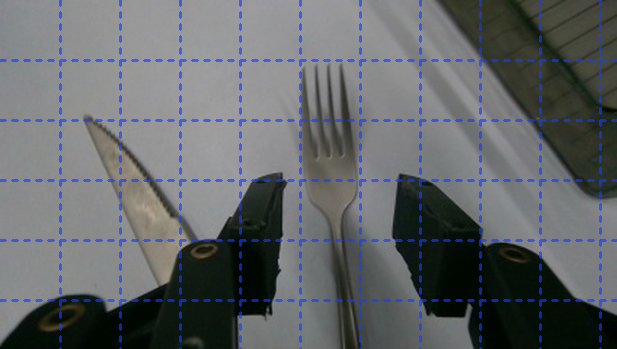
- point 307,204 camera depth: 5.7in
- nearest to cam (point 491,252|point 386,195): point 491,252
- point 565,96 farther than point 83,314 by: 3.5in
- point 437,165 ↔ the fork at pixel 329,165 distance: 2.0in
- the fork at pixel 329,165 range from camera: 5.8in
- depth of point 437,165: 5.7in
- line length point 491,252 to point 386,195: 3.0in
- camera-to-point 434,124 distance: 5.9in
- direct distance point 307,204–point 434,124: 2.8in
